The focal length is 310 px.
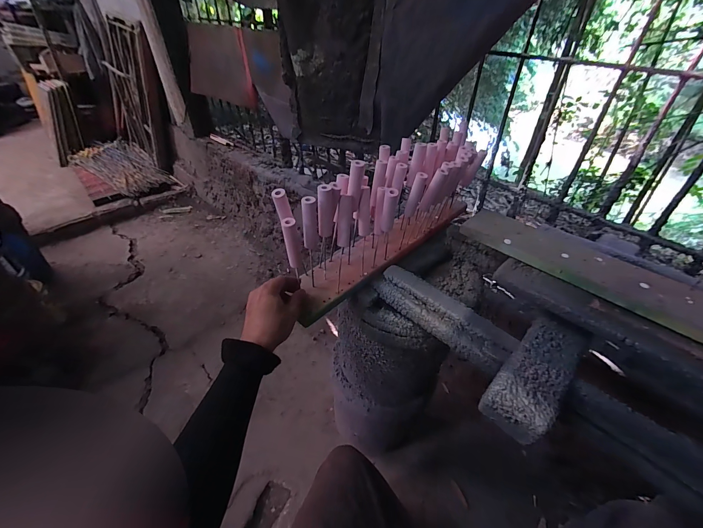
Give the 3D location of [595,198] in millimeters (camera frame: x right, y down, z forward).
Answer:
(655, -175, 823)

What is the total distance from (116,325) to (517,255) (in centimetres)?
174.9

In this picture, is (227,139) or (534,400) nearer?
(534,400)

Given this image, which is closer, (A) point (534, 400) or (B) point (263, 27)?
(A) point (534, 400)

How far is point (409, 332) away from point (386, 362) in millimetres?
139

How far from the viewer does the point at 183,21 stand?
1.91 meters

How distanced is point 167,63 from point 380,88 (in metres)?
1.89

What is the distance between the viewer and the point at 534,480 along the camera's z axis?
3.542ft

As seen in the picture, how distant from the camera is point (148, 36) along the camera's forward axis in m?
2.02

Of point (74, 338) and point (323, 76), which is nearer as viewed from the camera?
point (323, 76)

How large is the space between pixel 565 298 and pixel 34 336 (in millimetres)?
1664

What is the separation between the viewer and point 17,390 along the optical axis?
1162 mm

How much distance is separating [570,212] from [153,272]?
202.9 cm

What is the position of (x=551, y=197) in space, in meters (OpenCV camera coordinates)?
(0.589, -0.196, 0.902)

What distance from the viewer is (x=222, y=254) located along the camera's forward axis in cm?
191.6

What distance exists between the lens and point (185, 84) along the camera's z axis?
7.004 feet

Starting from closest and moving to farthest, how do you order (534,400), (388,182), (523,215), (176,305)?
(534,400), (388,182), (523,215), (176,305)

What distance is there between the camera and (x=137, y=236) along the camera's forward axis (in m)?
2.12

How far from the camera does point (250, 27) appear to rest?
1.41m

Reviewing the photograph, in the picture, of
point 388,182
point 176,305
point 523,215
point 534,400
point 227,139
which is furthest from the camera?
point 227,139

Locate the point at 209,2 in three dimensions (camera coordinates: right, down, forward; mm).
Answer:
(-758, -1390, 1633)

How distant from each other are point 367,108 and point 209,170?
173.9 centimetres

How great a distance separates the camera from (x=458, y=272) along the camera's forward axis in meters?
0.66
